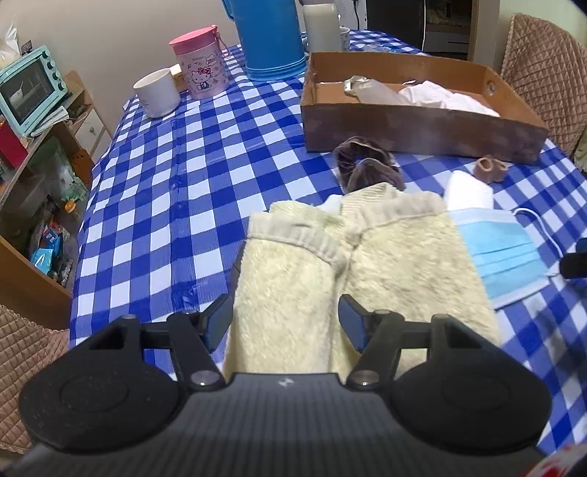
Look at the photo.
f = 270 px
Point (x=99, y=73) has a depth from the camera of 0.879 m.
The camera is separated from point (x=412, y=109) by 0.251 m.
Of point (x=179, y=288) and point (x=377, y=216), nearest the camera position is point (x=377, y=216).
